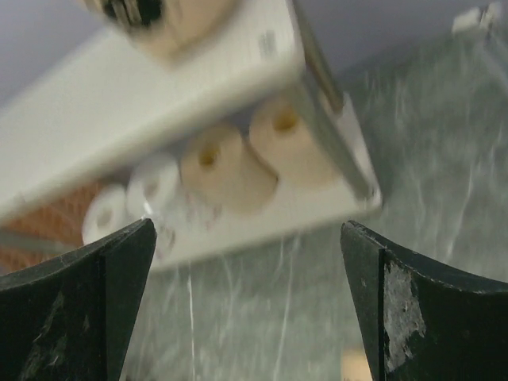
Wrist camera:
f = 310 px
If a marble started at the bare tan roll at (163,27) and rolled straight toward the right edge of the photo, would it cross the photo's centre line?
Yes.

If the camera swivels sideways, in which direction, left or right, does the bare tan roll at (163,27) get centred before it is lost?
Left.

